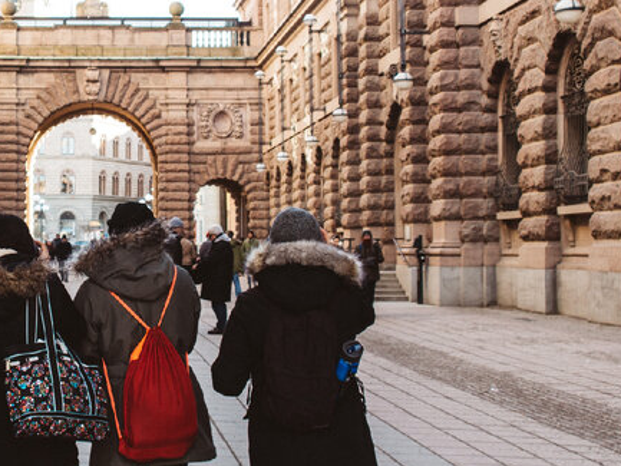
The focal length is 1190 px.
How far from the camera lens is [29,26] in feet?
154

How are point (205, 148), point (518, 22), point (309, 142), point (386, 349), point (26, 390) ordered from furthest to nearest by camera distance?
point (205, 148), point (309, 142), point (518, 22), point (386, 349), point (26, 390)

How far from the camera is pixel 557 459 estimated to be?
8.16 m

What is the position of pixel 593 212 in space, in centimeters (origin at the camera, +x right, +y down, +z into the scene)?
(404, -33, 1832)

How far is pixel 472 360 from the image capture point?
13789mm

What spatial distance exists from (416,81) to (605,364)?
509 inches

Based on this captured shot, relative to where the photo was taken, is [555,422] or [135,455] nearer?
[135,455]

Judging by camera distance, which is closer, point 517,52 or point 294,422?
point 294,422

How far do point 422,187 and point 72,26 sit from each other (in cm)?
2598

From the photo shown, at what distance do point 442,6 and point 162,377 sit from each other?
20155 millimetres

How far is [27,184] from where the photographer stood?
157 ft

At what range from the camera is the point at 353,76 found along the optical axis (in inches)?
1191

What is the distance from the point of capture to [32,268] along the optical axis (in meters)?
4.18

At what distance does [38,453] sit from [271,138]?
43.1 m

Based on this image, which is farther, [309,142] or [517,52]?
[309,142]

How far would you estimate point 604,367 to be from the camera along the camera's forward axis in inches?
504

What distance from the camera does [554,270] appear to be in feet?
66.8

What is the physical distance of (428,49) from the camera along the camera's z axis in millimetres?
24665

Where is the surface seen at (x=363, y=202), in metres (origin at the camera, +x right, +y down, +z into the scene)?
(1.18, -0.72, 28.22)

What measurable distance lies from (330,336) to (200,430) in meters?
0.61

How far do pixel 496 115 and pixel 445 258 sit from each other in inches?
113

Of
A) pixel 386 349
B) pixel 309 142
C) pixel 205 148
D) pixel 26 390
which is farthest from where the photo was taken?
pixel 205 148

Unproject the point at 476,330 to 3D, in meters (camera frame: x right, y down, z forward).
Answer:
(2.30, 1.35, 17.77)
